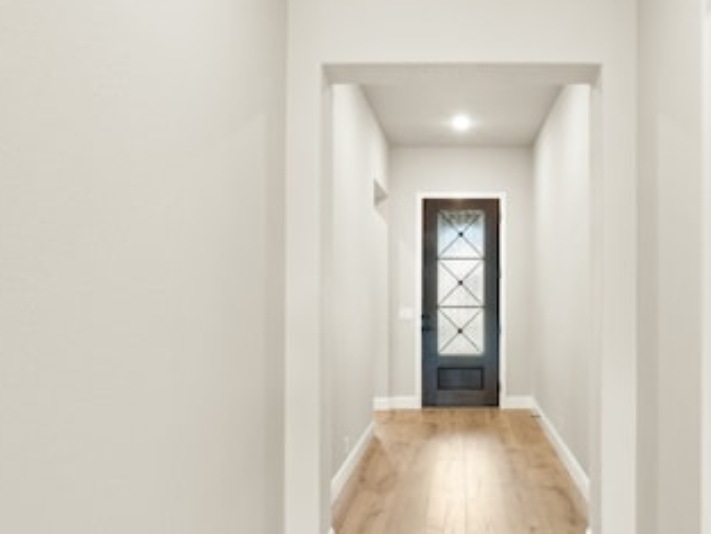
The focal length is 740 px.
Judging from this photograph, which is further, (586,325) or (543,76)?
(586,325)

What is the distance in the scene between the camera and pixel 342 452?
4945mm

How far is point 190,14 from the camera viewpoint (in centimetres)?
227

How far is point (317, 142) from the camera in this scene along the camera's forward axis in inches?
136

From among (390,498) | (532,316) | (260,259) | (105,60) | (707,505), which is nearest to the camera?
(105,60)

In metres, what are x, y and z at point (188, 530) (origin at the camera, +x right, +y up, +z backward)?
(-0.47, -0.76, -2.18)

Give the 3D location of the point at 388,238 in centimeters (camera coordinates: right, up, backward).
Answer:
(39, 30, -817)

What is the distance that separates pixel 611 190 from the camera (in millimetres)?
3251

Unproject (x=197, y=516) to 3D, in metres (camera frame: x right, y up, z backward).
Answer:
(-0.46, -0.75, -2.26)

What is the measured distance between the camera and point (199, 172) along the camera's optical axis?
7.57 feet

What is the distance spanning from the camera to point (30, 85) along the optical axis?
1.45 meters

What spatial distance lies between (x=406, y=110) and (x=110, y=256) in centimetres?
517

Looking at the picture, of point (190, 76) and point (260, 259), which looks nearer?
point (190, 76)

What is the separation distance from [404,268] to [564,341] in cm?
273

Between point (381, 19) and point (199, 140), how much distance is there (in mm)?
1461

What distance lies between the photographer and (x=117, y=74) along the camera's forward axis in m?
1.79

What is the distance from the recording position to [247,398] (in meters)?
2.78

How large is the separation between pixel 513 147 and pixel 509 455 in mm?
3735

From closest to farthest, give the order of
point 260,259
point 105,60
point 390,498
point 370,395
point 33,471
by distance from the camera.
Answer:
point 33,471
point 105,60
point 260,259
point 390,498
point 370,395

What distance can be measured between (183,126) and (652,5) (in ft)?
6.60

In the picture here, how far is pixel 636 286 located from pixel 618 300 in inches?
4.0

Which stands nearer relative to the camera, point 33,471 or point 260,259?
point 33,471

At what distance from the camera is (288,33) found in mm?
3487
